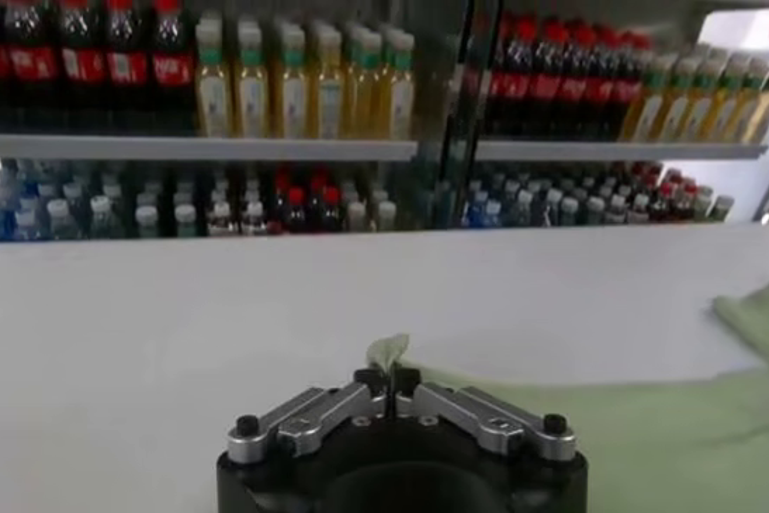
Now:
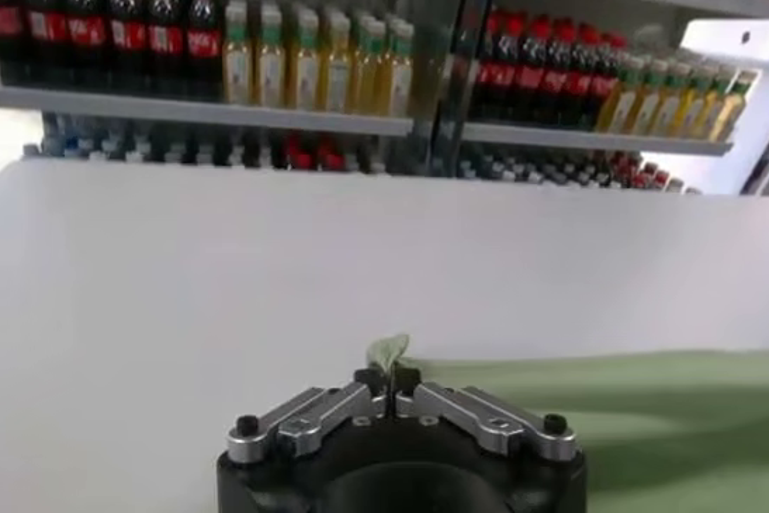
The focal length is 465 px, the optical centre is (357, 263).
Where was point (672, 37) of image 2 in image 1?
[688, 32]
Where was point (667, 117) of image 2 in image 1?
[696, 121]
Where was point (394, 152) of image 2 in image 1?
[396, 176]
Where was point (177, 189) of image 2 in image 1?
[122, 279]
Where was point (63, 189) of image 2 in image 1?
out of view
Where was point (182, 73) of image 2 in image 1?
[149, 106]
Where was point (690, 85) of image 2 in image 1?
[721, 84]
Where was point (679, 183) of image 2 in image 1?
[708, 191]
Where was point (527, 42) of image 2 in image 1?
[540, 48]
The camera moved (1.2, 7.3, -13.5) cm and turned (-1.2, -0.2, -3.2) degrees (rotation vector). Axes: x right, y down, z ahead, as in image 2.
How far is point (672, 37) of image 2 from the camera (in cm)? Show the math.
Match in image 1: (688, 32)
Lens distortion: small
Corrected for the turn = (688, 32) rotated by (1.2, 0.2, 3.2) degrees = (707, 38)
Parallax in x = 707 - 672 = 35 px
Pixels from centre = 707 - 357 = 350 px
Depth = (focal length × move right - pixels from centre × move ahead) / parallax = (465 × 1.2 - 350 × (-13.5)) / 35 = (558 - (-4725)) / 35 = 5283 / 35 = 150.9 cm
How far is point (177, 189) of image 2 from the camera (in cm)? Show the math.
Match in image 1: (122, 279)
Lens distortion: small
Corrected for the turn = (122, 279) rotated by (1.2, 0.2, 3.2) degrees = (124, 256)
Parallax in y = 256 - 189 = 67 px
Pixels from centre = 256 - 263 = -7 px
Depth = (focal length × move down - pixels from centre × move ahead) / parallax = (465 × 7.3 - (-7) × (-13.5)) / 67 = (3394.5 - 94.5) / 67 = 3300 / 67 = 49.3 cm
